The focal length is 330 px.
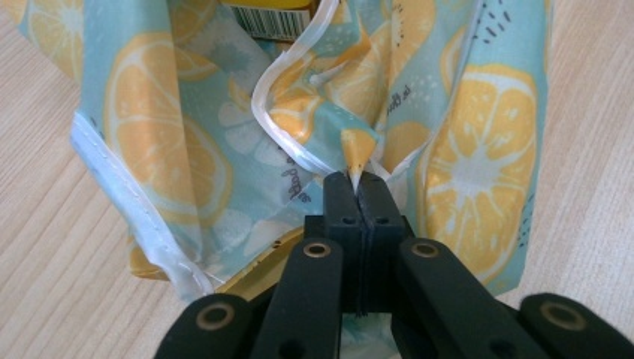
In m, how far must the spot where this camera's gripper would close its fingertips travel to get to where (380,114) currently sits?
0.038

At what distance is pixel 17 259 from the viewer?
139mm

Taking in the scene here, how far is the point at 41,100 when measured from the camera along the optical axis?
0.160 metres

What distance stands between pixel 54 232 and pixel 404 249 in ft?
0.497

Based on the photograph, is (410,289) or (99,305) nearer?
(410,289)

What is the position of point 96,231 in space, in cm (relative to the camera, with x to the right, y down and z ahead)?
(-9.6, 2.2, 14.0)

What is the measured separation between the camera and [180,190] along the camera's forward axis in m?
0.086

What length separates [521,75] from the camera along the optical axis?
0.277ft

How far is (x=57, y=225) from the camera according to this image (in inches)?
5.59

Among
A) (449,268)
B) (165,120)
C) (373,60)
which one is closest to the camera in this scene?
(449,268)

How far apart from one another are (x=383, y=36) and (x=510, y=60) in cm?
6.0

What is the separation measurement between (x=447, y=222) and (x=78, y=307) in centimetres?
14.6

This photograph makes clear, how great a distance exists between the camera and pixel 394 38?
134 mm

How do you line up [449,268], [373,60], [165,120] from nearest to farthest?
[449,268]
[165,120]
[373,60]

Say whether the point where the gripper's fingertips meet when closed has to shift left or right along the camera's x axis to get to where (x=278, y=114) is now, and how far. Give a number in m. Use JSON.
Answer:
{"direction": "left", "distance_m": 0.024}

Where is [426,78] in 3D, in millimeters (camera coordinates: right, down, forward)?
(41, -38, 120)

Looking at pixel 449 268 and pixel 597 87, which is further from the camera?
pixel 597 87

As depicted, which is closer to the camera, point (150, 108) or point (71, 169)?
point (150, 108)

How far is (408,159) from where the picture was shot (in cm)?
10.1

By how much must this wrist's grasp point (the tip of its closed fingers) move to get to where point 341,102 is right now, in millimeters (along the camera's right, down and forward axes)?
(0, -38, 13)

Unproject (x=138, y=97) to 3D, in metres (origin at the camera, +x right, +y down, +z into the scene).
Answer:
(-0.053, -0.024, 0.096)

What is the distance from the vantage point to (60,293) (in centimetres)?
13.4

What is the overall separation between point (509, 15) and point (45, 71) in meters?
0.207

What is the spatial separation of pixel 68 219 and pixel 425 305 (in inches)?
6.09

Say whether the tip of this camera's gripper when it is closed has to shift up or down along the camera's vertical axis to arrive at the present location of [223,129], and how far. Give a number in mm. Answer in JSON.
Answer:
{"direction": "up", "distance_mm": 27}

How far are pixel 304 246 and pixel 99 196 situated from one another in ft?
0.388

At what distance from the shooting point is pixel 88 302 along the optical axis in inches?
5.19
